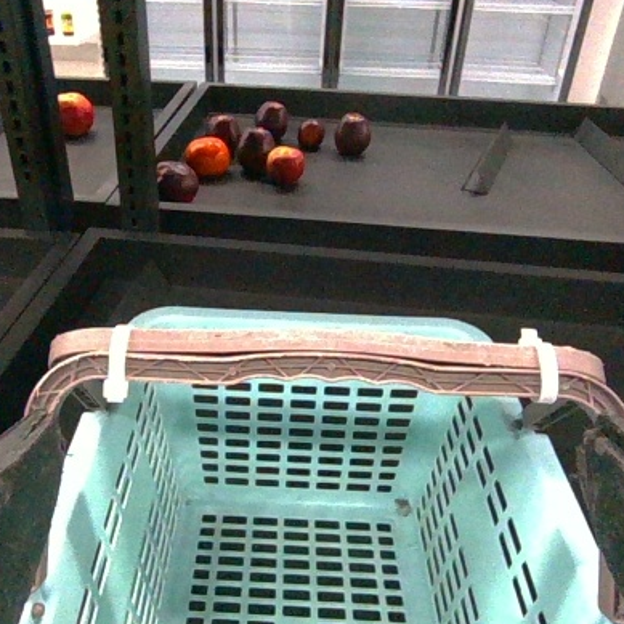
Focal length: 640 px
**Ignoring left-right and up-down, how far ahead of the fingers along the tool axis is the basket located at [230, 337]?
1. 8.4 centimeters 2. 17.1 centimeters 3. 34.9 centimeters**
2

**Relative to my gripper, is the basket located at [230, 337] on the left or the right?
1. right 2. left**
2

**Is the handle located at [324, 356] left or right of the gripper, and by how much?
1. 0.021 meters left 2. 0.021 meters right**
2

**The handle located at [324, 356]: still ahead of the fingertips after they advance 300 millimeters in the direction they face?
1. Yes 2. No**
2

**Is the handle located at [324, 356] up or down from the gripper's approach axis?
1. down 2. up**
1

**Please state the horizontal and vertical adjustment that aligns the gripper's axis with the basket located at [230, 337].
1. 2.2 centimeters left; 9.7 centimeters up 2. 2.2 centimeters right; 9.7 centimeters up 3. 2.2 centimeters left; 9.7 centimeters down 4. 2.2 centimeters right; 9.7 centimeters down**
3

